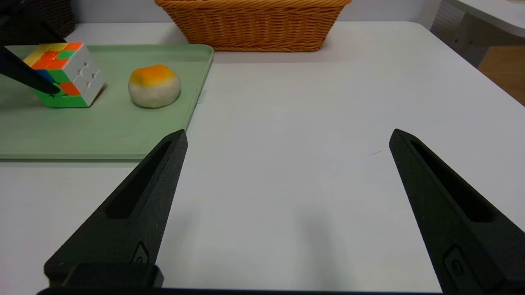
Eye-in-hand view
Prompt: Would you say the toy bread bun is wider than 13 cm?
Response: no

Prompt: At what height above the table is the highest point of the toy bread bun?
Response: Its top is 4.0 cm up.

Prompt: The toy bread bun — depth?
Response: I'd estimate 31.1 cm.

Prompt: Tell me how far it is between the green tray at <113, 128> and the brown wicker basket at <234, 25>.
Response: They're about 23.8 cm apart.

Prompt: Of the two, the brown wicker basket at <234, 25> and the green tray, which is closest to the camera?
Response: It looks like the green tray is nearer.

